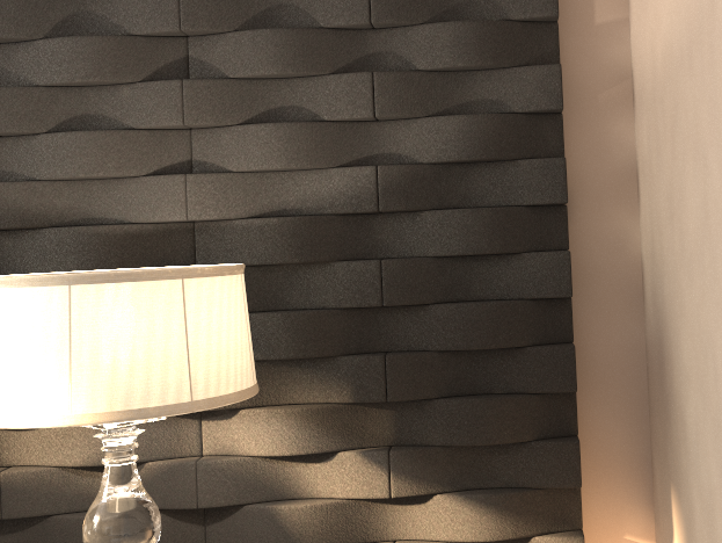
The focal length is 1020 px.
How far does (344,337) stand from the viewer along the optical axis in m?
2.21

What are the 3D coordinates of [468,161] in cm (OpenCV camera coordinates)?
(23, -23, 216)

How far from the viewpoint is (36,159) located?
2.29 m

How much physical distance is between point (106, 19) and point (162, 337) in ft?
2.98

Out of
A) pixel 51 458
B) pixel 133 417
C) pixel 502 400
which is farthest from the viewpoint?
pixel 51 458

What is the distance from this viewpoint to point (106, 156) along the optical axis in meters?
2.25

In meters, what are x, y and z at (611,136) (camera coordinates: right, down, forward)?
(0.55, -0.30, 2.18)

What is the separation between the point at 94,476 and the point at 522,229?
104cm

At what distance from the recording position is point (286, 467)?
7.38ft

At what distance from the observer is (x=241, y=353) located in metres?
1.80

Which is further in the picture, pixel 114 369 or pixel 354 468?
pixel 354 468

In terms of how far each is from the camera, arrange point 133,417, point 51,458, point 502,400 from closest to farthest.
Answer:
1. point 133,417
2. point 502,400
3. point 51,458

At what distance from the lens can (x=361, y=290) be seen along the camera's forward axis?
7.17ft

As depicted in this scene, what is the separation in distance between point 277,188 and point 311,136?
14cm

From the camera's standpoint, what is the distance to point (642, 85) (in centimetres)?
199

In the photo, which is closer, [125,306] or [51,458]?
[125,306]

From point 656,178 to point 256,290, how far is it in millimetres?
883

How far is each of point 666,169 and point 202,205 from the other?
3.27 feet

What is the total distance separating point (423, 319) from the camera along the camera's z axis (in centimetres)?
219

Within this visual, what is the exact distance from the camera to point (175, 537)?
89.9 inches

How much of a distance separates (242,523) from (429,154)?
87cm

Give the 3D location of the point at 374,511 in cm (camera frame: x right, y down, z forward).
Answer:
(3, 51, 223)
